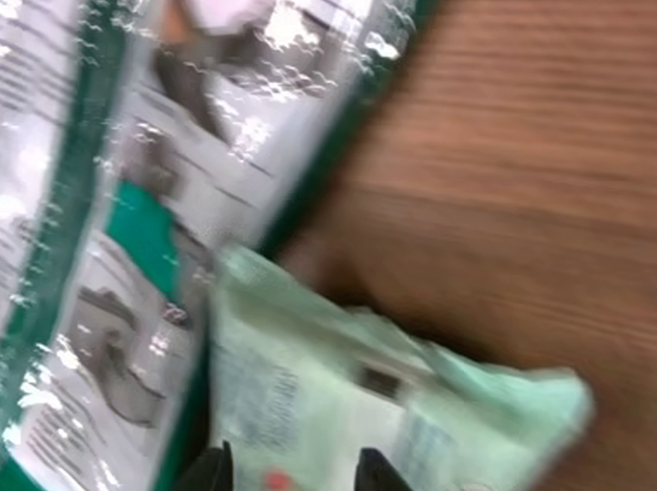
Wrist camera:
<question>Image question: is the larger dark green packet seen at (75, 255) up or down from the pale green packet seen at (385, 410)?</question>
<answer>Up</answer>
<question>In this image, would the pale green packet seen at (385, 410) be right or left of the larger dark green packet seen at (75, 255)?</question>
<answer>Right</answer>
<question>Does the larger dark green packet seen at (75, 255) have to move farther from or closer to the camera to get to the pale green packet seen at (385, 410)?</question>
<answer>Closer</answer>
